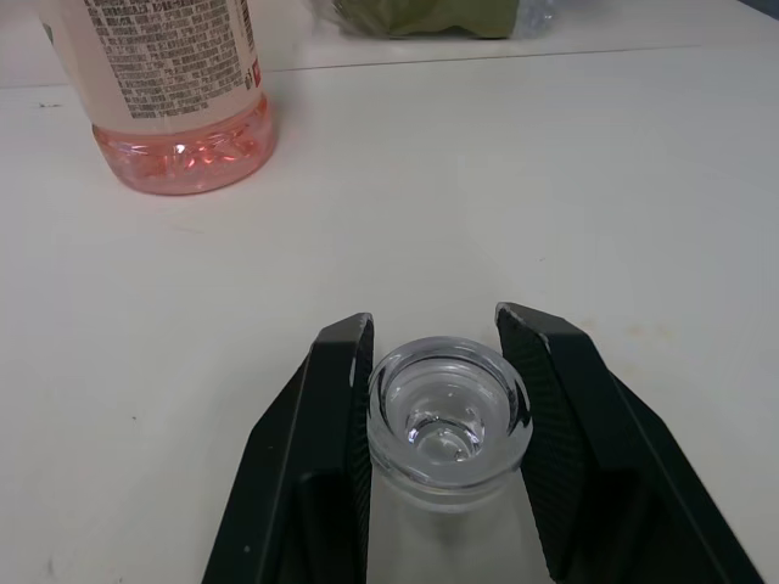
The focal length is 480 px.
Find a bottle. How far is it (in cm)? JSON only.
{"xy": [163, 72], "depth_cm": 13.8}
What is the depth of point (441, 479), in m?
0.072
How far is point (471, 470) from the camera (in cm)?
7.2
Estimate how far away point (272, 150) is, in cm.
19.0
